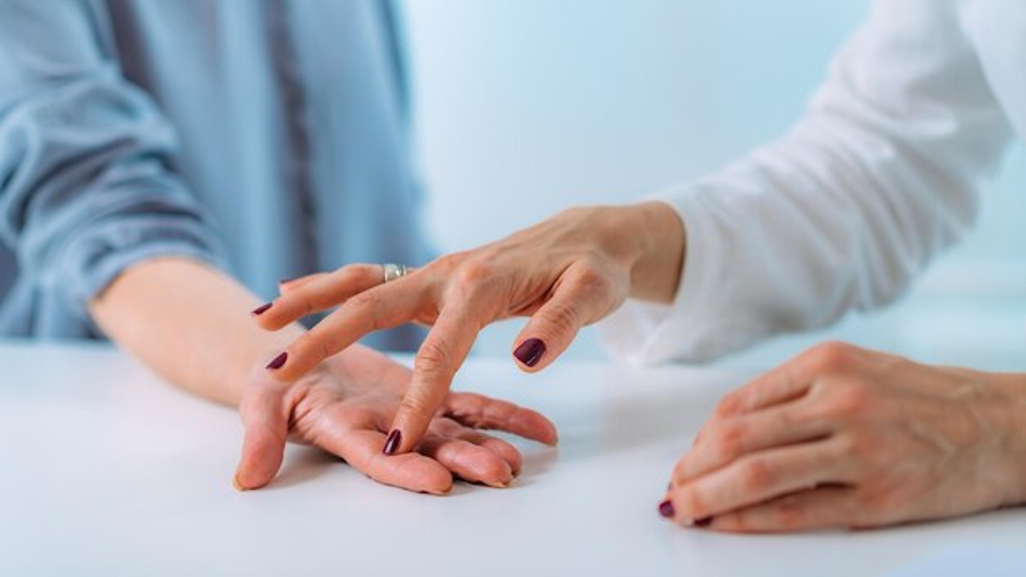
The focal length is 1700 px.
**Calculate the distance from the spot at pixel (772, 264) to the white cuff @ (689, 300). [centimeters] Round it.**
About 5 cm.

**Tell me how far into the scene the white cuff sits, measured from the camera. [centimeters] Round it.**
About 79 cm.

**Quick check: how far is the spot at pixel (799, 307) from the spot at pixel (959, 76), in centimeters? Round it.**
About 14 cm.

